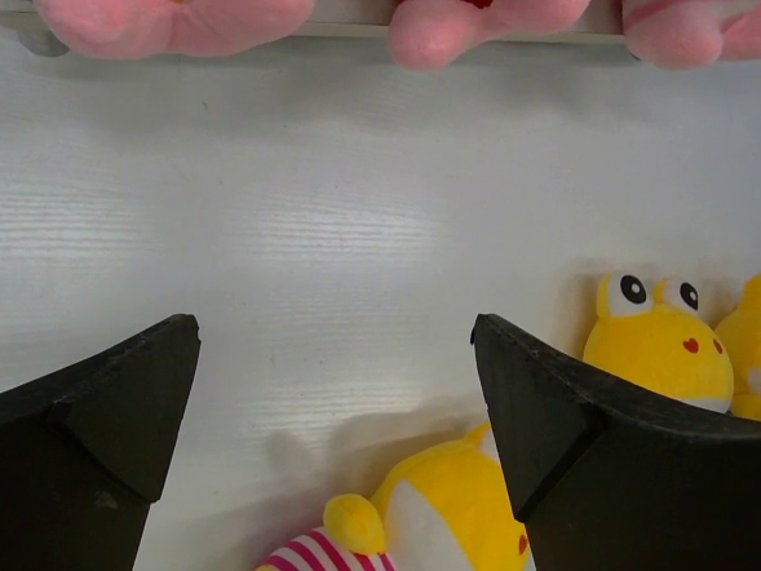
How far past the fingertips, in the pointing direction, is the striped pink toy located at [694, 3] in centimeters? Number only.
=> 22.0
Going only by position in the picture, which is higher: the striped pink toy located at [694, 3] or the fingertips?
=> the striped pink toy located at [694, 3]
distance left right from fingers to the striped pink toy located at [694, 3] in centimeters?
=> 20.3 to the right
